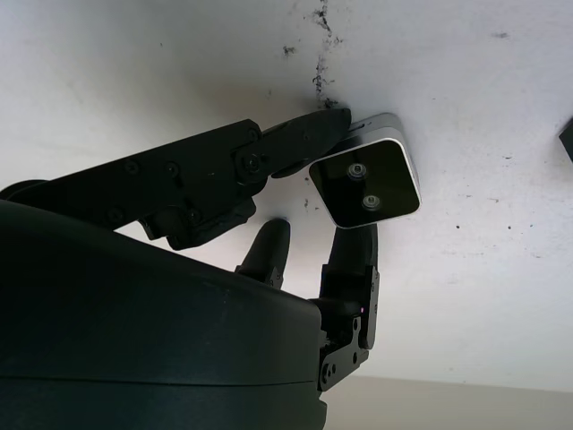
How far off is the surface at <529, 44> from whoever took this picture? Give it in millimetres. 125
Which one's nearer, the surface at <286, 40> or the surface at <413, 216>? surface at <286, 40>
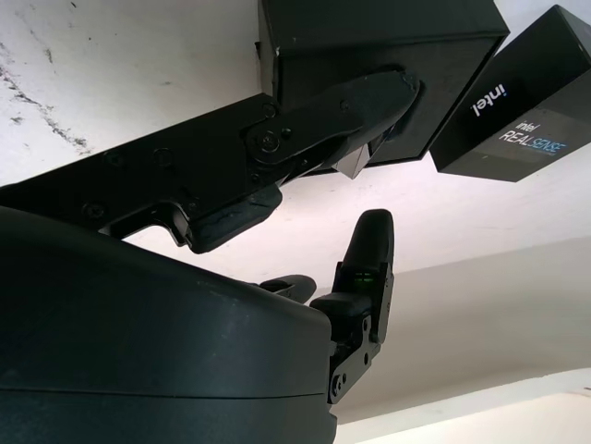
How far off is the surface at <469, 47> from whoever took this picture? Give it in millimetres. 130
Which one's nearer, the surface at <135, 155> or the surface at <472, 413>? surface at <135, 155>
